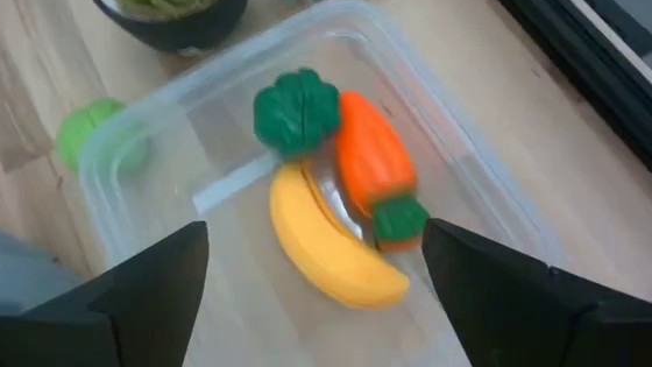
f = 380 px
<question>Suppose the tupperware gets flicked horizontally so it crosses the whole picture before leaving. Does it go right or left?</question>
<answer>left</answer>
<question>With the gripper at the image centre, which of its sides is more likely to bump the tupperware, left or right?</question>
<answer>right</answer>
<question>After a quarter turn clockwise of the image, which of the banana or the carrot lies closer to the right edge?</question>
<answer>the carrot</answer>
